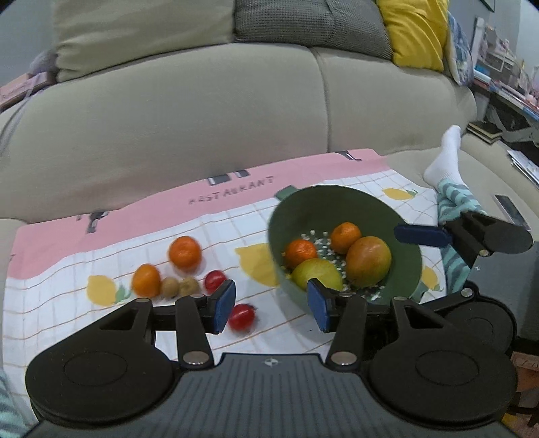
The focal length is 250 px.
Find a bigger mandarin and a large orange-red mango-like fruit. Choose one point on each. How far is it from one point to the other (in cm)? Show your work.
Bigger mandarin: pixel (184, 253), depth ≈ 31.0 cm
Large orange-red mango-like fruit: pixel (369, 261), depth ≈ 30.1 cm
Offset in the image plane ≈ 23.6 cm
Depth offset = 31.0 − 30.1 = 0.9 cm
Distance = √(offset in the image plane² + depth offset²) = √(23.6² + 0.9²) = 23.6 cm
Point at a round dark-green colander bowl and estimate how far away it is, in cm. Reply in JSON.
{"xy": [340, 206], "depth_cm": 36.2}
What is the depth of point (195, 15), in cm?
37.9
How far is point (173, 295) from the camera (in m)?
0.295
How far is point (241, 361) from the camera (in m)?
0.058
